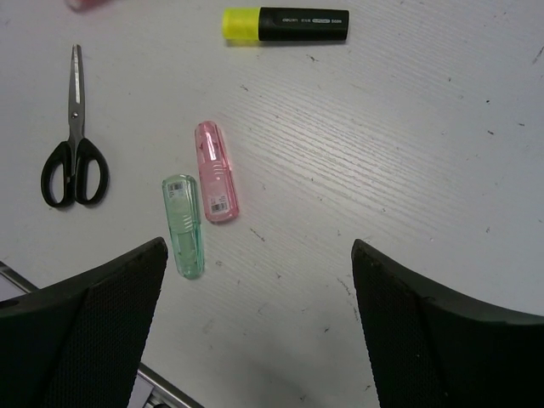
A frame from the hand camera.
How far should the jaws open to grab the green pen, in cm?
2.4cm.

Looking at the picture, what's the actual width of the pink capsule at column 219, row 201, in cm?
2.7cm.

Tell me the actual length of the green pen. (Unit: cm)
8.4cm.

how long the pink capsule at column 219, row 201 is, in cm?
8.6cm.

